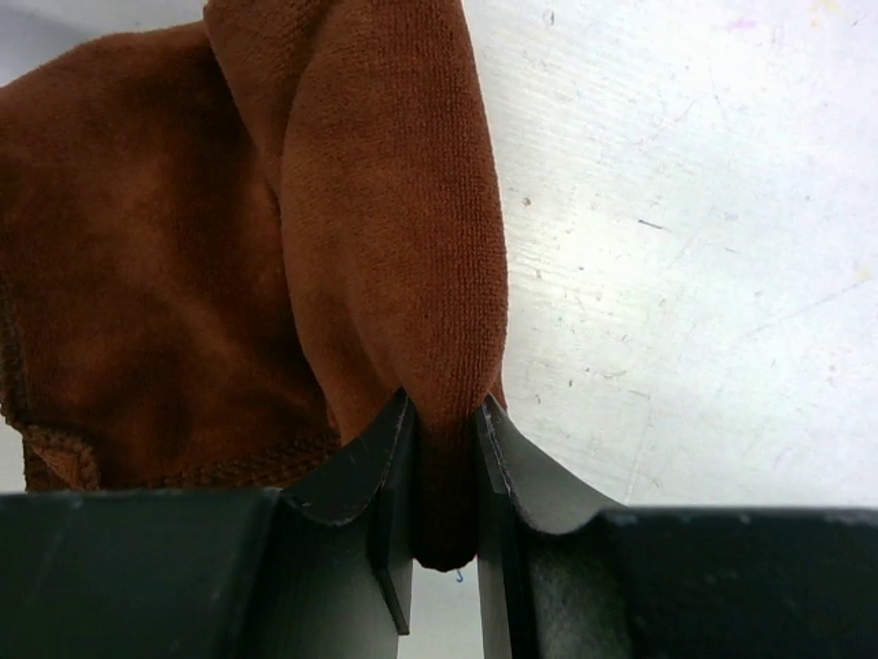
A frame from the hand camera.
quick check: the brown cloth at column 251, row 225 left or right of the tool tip Left.
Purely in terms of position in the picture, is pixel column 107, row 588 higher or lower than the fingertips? Pixel column 107, row 588 is lower in the picture.
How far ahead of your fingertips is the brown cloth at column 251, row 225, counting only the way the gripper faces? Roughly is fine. 5cm from the fingertips.
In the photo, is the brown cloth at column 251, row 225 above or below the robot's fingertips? In the photo, the brown cloth at column 251, row 225 is above the robot's fingertips.
